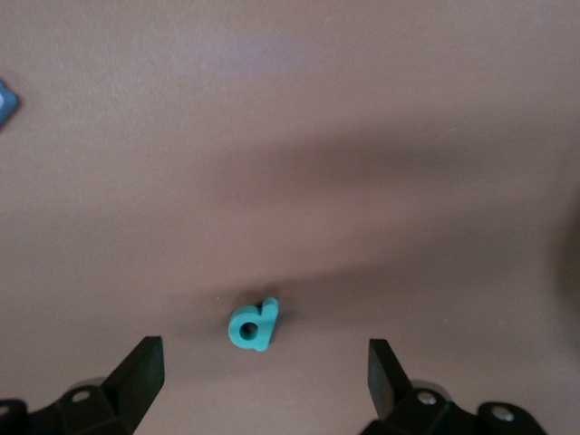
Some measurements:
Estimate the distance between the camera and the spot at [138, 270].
~196 millimetres

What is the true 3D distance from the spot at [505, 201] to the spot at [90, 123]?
~219 millimetres

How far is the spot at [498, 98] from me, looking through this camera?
~172 millimetres

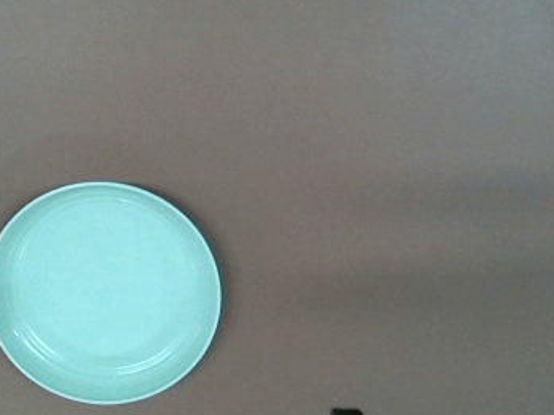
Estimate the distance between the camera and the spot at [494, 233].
~557 millimetres

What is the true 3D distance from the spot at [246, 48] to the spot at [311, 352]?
~273 millimetres

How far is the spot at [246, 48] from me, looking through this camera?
~492 millimetres

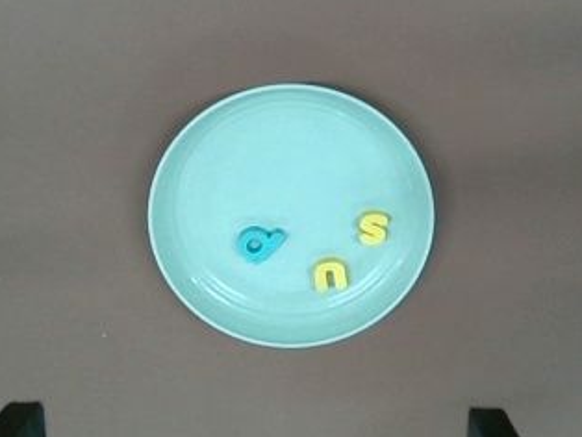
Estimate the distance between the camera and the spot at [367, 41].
~473 millimetres

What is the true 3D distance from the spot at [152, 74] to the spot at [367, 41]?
~147 millimetres

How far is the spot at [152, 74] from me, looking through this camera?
~484 millimetres

